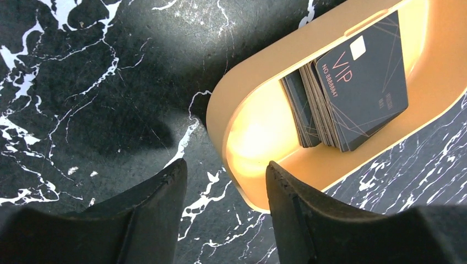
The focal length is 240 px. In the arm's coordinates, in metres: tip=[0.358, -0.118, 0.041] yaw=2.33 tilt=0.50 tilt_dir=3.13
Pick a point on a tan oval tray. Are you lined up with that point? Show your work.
Tan oval tray: pixel (251, 131)
Spot straight below the gripper: (225, 162)
Error right in the image ~ 0.029 m
Error up in the image ~ 0.004 m
Image right, in the arm's axes = (cos(yaw), sin(yaw)) = (cos(2.33), sin(2.33)) = (-0.688, 0.725)
Image up, in the arm's axes = (-sin(yaw), cos(yaw)) = (-0.725, -0.688)
Move = error right * image right + error up * image up = 0.029 * (-0.688, 0.725) + 0.004 * (-0.725, -0.688) = (-0.023, 0.018) m
New position = tip + move = (0.358, -0.118) + (-0.023, 0.018) = (0.335, -0.100) m
Length of the move = sqrt((-0.023)**2 + 0.018**2) = 0.029 m
Lined up (within 0.02 m)? 0.029 >= 0.02, so no
